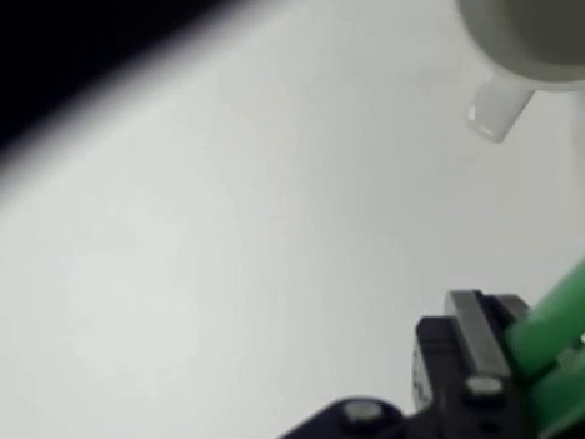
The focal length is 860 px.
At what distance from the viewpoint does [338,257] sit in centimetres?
47.5

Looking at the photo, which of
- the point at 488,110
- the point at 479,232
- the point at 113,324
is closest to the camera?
the point at 488,110

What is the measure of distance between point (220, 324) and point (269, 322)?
3.2cm

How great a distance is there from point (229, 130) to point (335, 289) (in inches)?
4.26

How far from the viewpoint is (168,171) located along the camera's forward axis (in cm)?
50.9

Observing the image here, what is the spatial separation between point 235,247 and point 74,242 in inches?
4.43

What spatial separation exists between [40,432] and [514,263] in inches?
13.29

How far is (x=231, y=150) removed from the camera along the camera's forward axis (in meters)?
0.491

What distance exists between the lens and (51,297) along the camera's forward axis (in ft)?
1.823

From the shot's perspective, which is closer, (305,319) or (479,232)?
(479,232)

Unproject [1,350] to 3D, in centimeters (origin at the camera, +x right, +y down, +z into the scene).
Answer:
(-19.4, 8.8, 57.9)

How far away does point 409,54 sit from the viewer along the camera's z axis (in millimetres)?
443

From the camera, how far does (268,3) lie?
0.469 metres

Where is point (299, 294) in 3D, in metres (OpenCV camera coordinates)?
(0.004, 0.043, 0.487)

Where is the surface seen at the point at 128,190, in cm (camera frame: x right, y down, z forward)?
(-9.9, -1.7, 52.1)

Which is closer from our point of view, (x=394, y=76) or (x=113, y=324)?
(x=394, y=76)

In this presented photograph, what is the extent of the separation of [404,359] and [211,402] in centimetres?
12.7

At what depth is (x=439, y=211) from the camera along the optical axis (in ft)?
1.472

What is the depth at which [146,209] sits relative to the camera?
518 millimetres

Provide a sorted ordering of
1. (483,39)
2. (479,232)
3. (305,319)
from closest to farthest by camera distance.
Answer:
(483,39), (479,232), (305,319)

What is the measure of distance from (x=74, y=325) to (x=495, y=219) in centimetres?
27.8

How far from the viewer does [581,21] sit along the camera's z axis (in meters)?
0.400

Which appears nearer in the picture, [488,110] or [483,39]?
[483,39]
